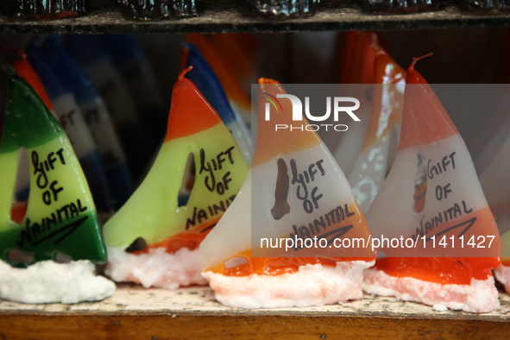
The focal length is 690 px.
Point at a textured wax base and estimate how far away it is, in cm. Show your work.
Pixel: (292, 286)
Edge pixels: (216, 293), (361, 281)
Span in pixels = √((361 - 216)² + (293 - 281)²) = 145 px
Real span ≈ 7.0 cm
Distance from the camera = focal length · real span / span in pixels = 690 · 7.0 / 145 = 33.3 cm
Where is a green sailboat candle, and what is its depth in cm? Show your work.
Pixel: (166, 204)
Edge pixels: (142, 284), (211, 108)
Span in pixels = √((211 - 142)² + (284 - 108)²) = 189 px
Real span ≈ 9.5 cm
Distance from the camera = focal length · real span / span in pixels = 690 · 9.5 / 189 = 34.7 cm
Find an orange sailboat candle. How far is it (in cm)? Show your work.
Pixel: (434, 219)
Edge pixels: (415, 59), (443, 307)
Span in pixels = √((443 - 415)² + (307 - 59)²) = 250 px
Real span ≈ 12.0 cm
Distance from the camera = focal length · real span / span in pixels = 690 · 12.0 / 250 = 33.1 cm
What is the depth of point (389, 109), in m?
0.35
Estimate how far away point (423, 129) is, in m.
0.32
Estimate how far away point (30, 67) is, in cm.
36.4
